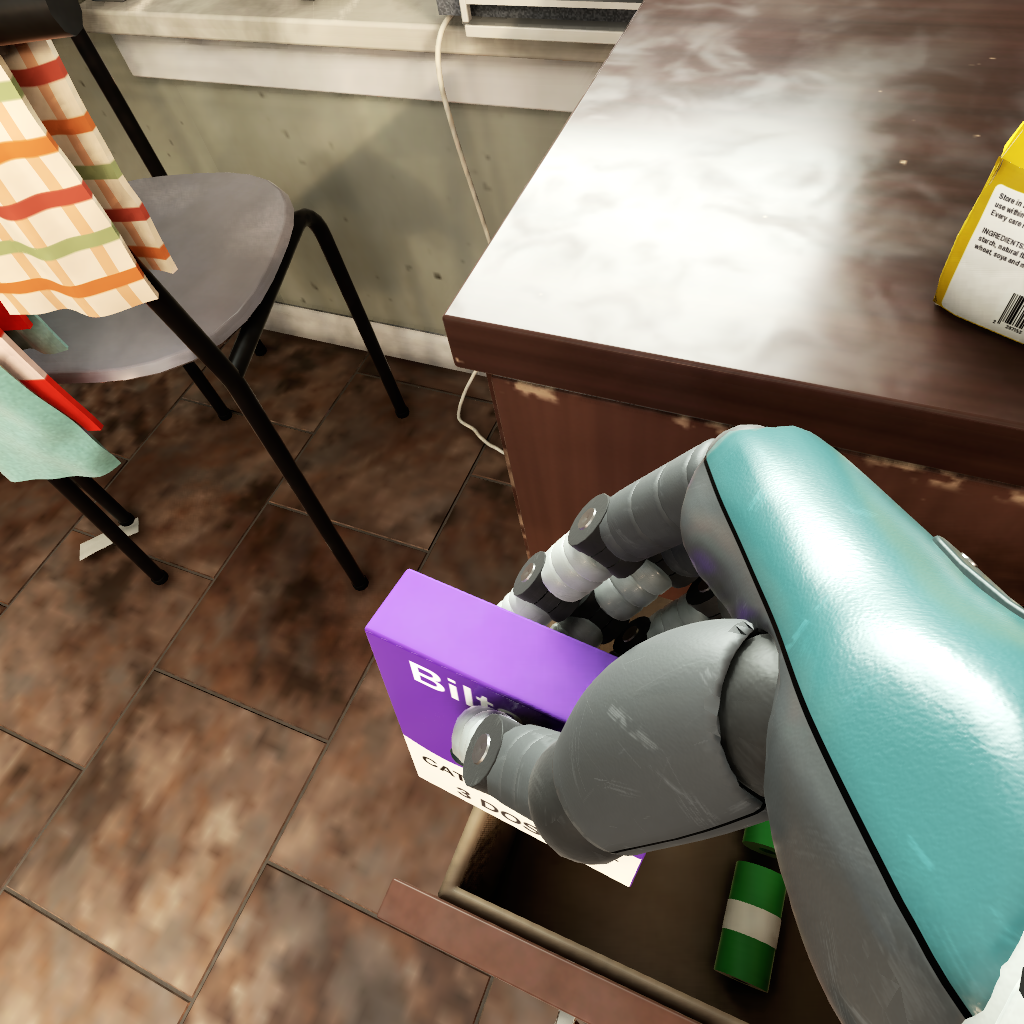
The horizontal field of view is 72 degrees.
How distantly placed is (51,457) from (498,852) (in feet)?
2.014

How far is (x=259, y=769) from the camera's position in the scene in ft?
3.042

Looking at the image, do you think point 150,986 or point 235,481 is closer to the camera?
point 150,986

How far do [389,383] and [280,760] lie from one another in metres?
0.594

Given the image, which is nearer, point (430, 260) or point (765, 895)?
point (765, 895)

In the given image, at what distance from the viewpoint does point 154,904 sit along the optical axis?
0.853 meters

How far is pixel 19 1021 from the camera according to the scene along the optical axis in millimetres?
804

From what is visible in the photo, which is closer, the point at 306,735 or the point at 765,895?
the point at 765,895

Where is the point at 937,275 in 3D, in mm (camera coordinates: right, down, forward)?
(146, -81, 244)

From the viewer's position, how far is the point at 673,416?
26.5 centimetres

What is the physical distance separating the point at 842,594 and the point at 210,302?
30.71 inches

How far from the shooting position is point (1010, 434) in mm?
210

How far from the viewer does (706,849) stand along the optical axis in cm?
45.3

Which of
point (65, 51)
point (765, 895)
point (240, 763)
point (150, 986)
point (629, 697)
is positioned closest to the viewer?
point (629, 697)

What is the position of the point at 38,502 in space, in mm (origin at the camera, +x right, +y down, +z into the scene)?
(-828, -17, 1239)

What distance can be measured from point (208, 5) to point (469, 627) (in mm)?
1019

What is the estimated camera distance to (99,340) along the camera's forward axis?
73.2 centimetres

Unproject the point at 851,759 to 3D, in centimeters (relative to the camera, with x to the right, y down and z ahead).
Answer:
(3.5, 2.6, 7.4)

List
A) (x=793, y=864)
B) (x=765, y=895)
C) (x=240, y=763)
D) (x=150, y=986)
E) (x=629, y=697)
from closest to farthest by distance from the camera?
(x=793, y=864), (x=629, y=697), (x=765, y=895), (x=150, y=986), (x=240, y=763)

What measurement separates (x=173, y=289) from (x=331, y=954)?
758mm

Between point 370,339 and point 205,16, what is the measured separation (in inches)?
17.02

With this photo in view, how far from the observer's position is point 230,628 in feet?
3.443

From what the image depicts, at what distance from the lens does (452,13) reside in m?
0.733
